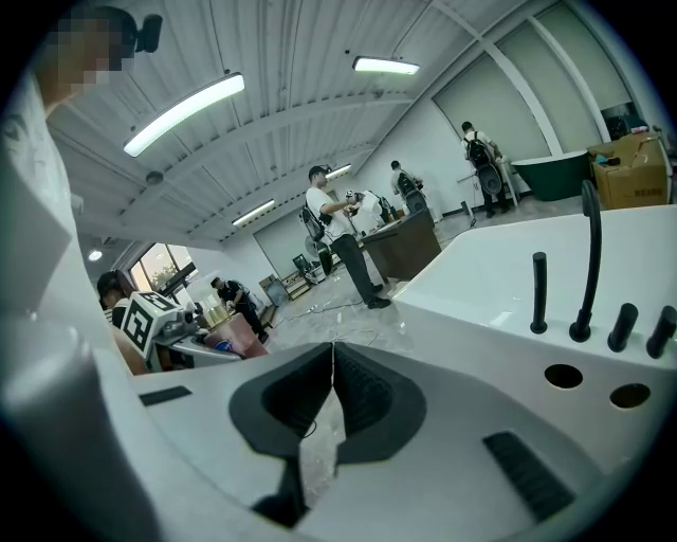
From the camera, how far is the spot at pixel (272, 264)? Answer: I'd say 4818 millimeters.
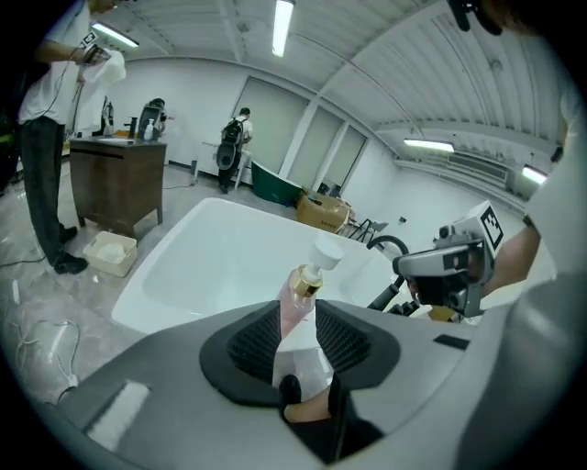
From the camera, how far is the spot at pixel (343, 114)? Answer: I'd say 2829 millimeters.
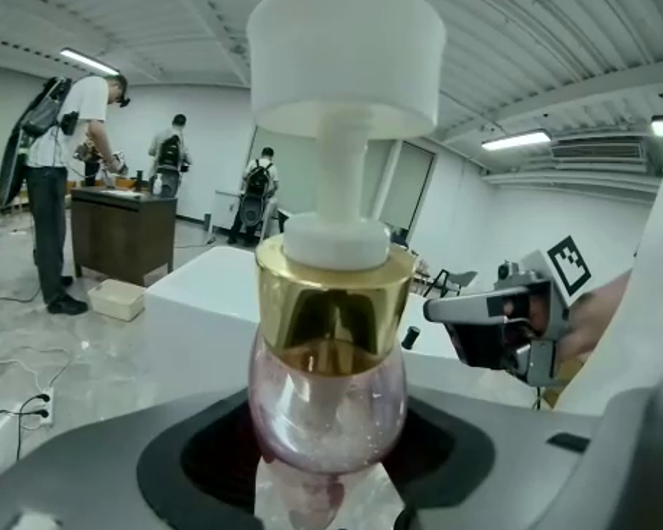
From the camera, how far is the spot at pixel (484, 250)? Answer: I'd say 4020 millimeters.
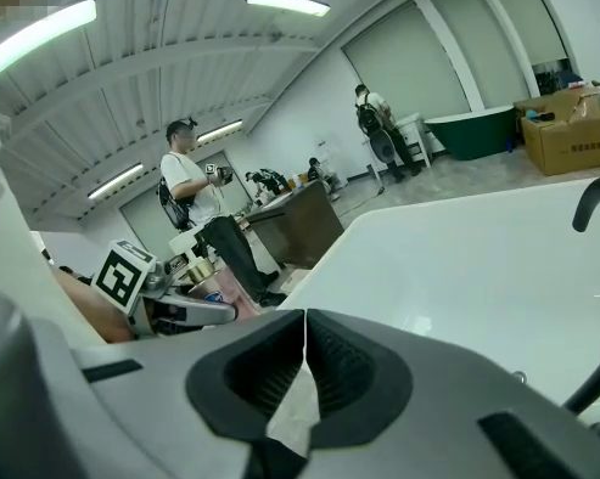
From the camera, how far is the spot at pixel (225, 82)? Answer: I'd say 2518 millimeters.
